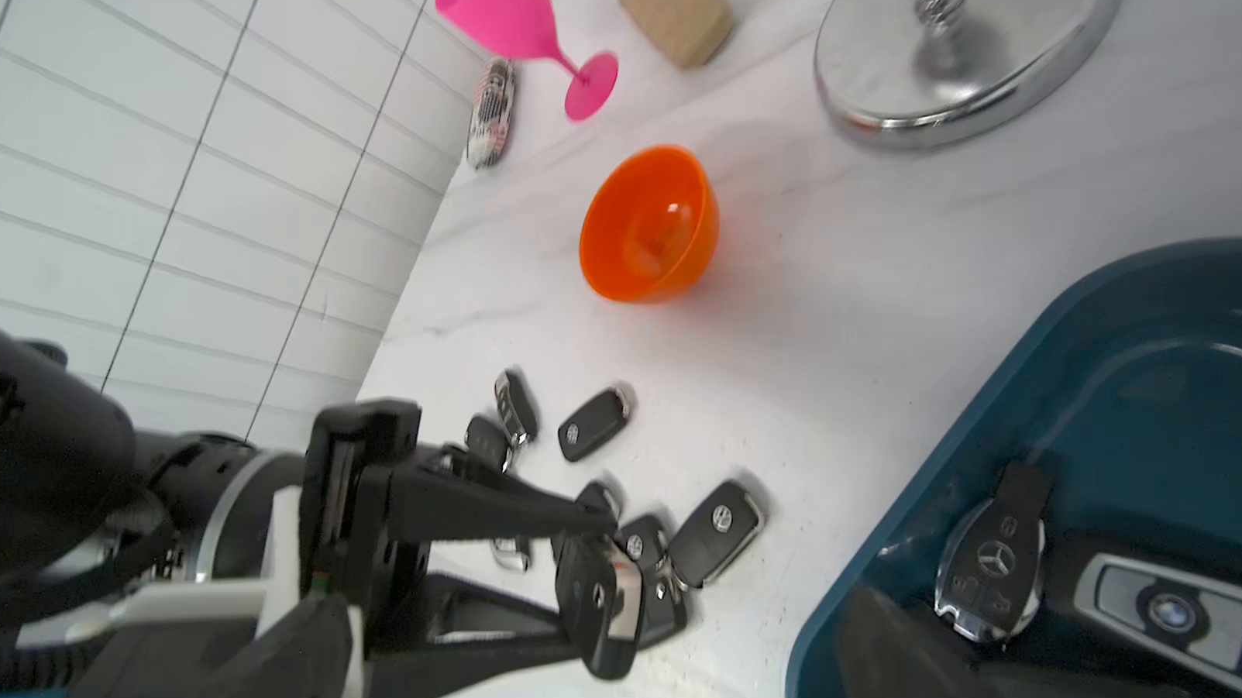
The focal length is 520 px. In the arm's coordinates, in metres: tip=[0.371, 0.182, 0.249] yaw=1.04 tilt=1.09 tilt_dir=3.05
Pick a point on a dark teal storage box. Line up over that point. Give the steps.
Dark teal storage box: at (1152, 316)
Going straight down, the gripper lands at: (890, 619)
Gap right in the picture ≈ 0.127 m
Gap up in the picture ≈ 0.102 m
Picture right, in the arm's axes = (cos(yaw), sin(yaw)) = (cos(1.04), sin(1.04)) = (0.506, 0.862)
Picture up, in the arm's axes = (-sin(yaw), cos(yaw)) = (-0.862, 0.506)
Move = gap right × picture right + gap up × picture up = 0.127 × (0.506, 0.862) + 0.102 × (-0.862, 0.506) = (-0.024, 0.161) m
Target = tip + move = (0.371, 0.182) + (-0.024, 0.161) = (0.347, 0.343) m
Length of the move = √((-0.024)² + 0.161²) = 0.163 m
Lined up before the move (within 0.02 m)? 0.163 ≥ 0.02, so no
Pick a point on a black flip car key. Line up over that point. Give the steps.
Black flip car key: at (603, 607)
Going straight down, the gripper lands at: (890, 619)
Gap right in the picture ≈ -0.044 m
Gap up in the picture ≈ 0.003 m
Picture right, in the arm's axes = (cos(yaw), sin(yaw)) = (cos(1.04), sin(1.04)) = (0.506, 0.862)
Picture up, in the arm's axes = (-sin(yaw), cos(yaw)) = (-0.862, 0.506)
Move = gap right × picture right + gap up × picture up = -0.044 × (0.506, 0.862) + 0.003 × (-0.862, 0.506) = (-0.025, -0.036) m
Target = tip + move = (0.371, 0.182) + (-0.025, -0.036) = (0.346, 0.146) m
Length of the move = √((-0.025)² + (-0.036)²) = 0.044 m
Lined up before the move (within 0.02 m)? 0.044 ≥ 0.02, so no
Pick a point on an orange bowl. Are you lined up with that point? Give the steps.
Orange bowl: at (651, 227)
Going straight down, the gripper lands at: (890, 619)
Gap right in the picture ≈ -0.106 m
Gap up in the picture ≈ 0.256 m
Picture right, in the arm's axes = (cos(yaw), sin(yaw)) = (cos(1.04), sin(1.04)) = (0.506, 0.862)
Picture up, in the arm's axes = (-sin(yaw), cos(yaw)) = (-0.862, 0.506)
Move = gap right × picture right + gap up × picture up = -0.106 × (0.506, 0.862) + 0.256 × (-0.862, 0.506) = (-0.274, 0.038) m
Target = tip + move = (0.371, 0.182) + (-0.274, 0.038) = (0.097, 0.220) m
Length of the move = √((-0.274)² + 0.038²) = 0.277 m
Lined up (within 0.02 m)? 0.277 ≥ 0.02, so no
